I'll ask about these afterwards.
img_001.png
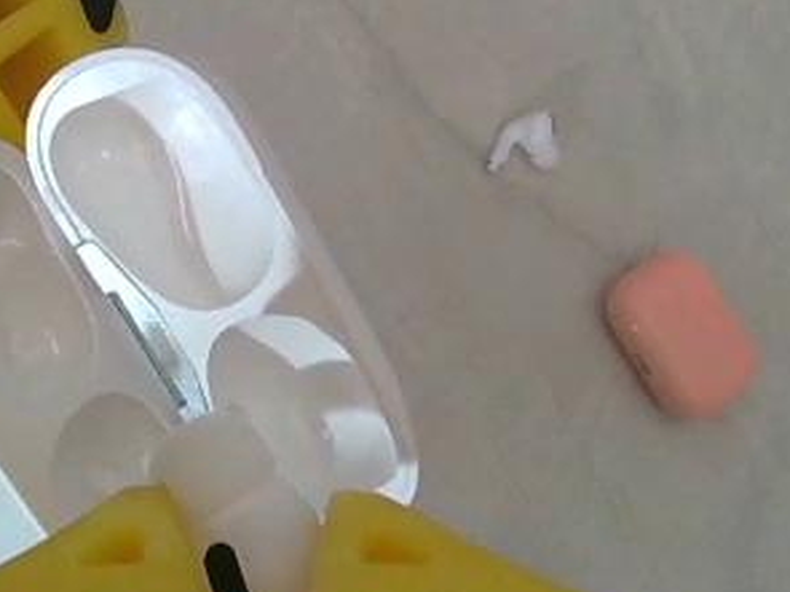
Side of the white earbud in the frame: left.
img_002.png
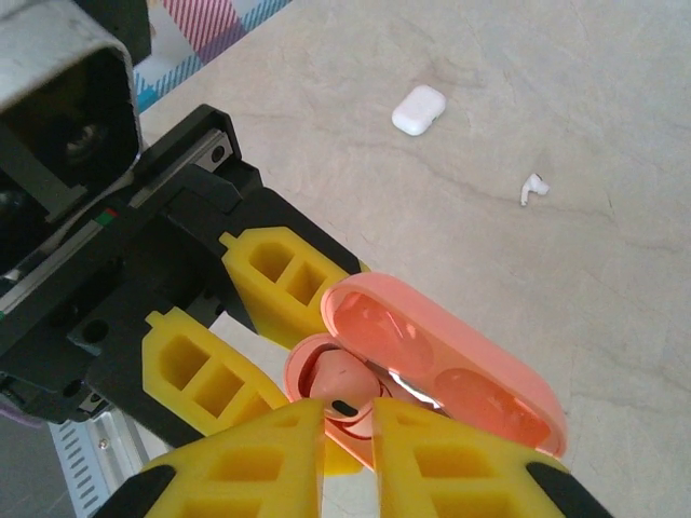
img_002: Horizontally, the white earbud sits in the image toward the right.
